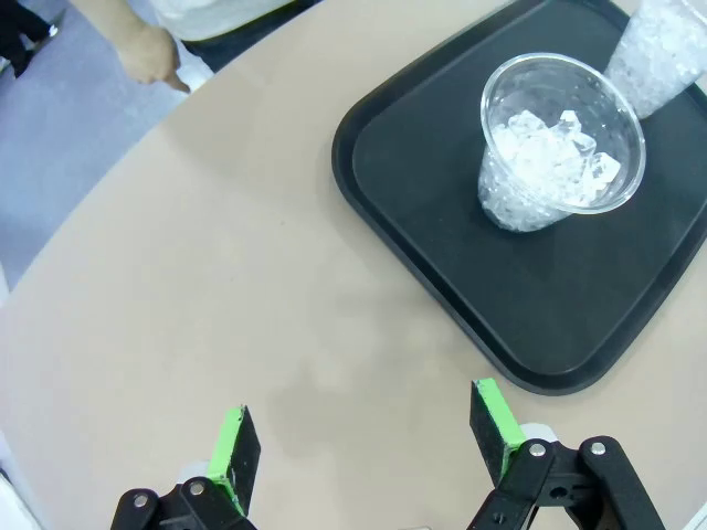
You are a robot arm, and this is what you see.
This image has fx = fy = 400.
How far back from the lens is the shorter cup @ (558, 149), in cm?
19.1

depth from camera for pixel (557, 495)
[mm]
87

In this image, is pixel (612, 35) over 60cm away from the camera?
no

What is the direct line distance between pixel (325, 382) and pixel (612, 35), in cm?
42.0

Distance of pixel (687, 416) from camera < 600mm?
yes

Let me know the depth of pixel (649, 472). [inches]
9.7

